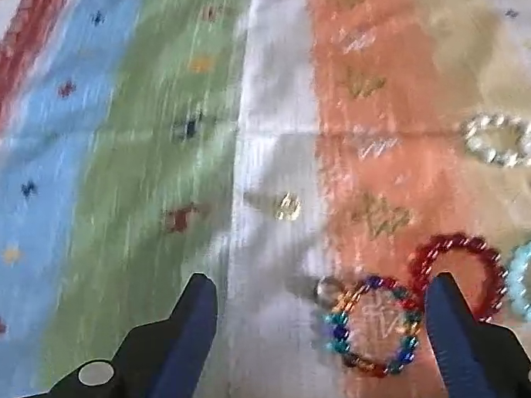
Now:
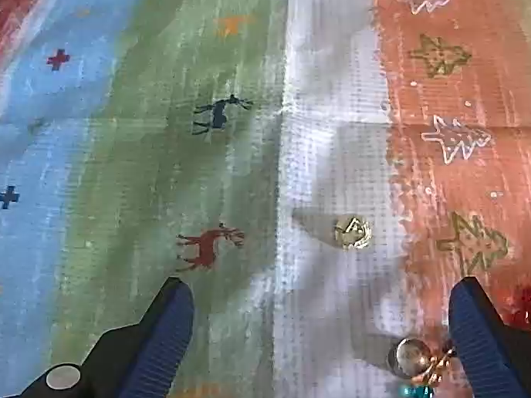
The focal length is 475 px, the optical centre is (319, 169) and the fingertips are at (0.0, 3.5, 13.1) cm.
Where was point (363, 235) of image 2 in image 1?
[296, 209]
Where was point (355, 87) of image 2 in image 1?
[294, 107]
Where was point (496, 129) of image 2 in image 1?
[403, 134]
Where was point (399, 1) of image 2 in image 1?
[332, 43]
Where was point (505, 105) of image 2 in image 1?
[412, 116]
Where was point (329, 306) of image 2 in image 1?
[269, 257]
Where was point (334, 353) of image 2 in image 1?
[272, 289]
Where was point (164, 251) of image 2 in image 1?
[149, 221]
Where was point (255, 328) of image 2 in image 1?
[214, 271]
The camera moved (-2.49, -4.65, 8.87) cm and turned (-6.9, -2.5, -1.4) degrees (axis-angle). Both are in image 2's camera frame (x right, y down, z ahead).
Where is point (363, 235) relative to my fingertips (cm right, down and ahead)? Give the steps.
Match in image 1: (296, 209)
Lens distortion: small
Without the rotation = (296, 209) rotated by (6.9, 2.5, 1.4) degrees = (317, 151)
Shift in y = 151 - 235 = -84 px
Pixels from centre = 151 - 169 = -18 px
Depth = (focal length × move down - pixels from centre × move ahead) / shift = (475 × (-4.65) - (-18) × 8.87) / (-84) = (-2208.75 - (-159.66)) / (-84) = -2049.09 / (-84) = 24.4 cm
Right of the camera = (x - centre x) × depth / focal length = (363 - 319) × 24.4 / 475 = 2.3 cm
Down from the camera = (y - centre y) × depth / focal length = (235 - 169) × 24.4 / 475 = 3.4 cm
From the fingertips = (right, down, depth) - fingertips = (2.3, 3.4, 24.4) - (0.0, 3.5, 13.1) = (2.3, -0.1, 11.3) cm
Between the fingers? no
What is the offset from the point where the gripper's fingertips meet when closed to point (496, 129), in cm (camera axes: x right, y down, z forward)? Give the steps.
Match in image 1: (403, 134)
Lens distortion: too large to triangulate
Depth by eye ≈ 28.0 cm
Right of the camera ≈ 11.0 cm
Down from the camera ≈ -2.5 cm
From the fingertips = (right, down, depth) - fingertips = (11.0, -2.5, 28.0) - (0.0, 3.5, 13.1) = (11.0, -6.0, 14.9) cm
Between the fingers? no
